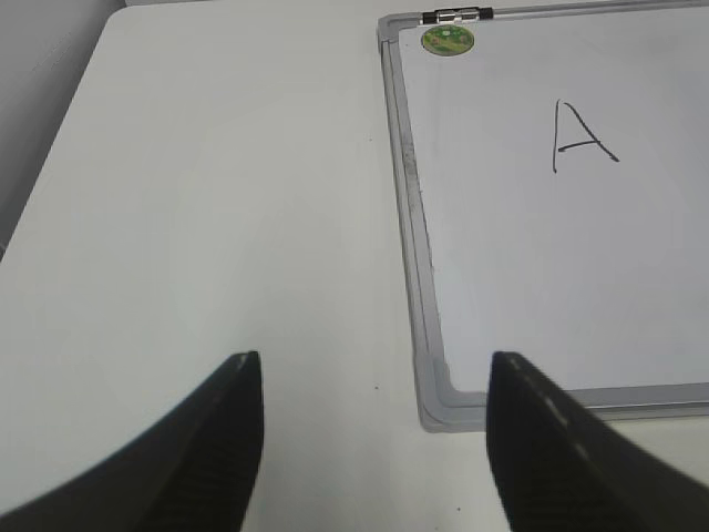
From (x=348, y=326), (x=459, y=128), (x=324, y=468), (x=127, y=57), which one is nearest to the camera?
(x=324, y=468)

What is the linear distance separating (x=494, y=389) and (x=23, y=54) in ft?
1.991

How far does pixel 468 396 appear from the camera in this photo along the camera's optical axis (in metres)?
0.341

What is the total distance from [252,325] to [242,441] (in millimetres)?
288

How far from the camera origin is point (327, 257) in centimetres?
42.0

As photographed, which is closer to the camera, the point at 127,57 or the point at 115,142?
the point at 115,142

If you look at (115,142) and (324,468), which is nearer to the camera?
(324,468)

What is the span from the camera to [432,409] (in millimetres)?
335

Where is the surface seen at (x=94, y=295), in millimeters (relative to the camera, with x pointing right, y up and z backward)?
(-195, -35, -412)

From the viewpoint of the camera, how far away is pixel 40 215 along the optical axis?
1.530ft

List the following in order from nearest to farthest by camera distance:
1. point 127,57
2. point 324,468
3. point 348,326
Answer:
point 324,468 < point 348,326 < point 127,57

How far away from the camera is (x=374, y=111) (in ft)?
1.709

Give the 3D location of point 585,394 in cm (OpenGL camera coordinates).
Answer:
(14.2, -9.0, -33.8)

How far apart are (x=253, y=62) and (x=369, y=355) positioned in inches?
14.36

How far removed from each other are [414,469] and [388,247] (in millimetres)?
164

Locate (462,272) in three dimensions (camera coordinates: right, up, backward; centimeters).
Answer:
(7.9, -1.7, -39.8)

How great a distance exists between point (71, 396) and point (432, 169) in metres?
0.319

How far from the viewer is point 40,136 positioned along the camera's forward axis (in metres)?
0.572

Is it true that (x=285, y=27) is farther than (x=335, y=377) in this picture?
Yes

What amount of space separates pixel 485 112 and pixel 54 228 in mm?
387

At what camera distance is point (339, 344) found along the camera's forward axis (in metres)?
0.374

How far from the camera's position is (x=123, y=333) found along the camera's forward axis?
1.283 feet

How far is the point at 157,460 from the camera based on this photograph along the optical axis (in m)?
0.078
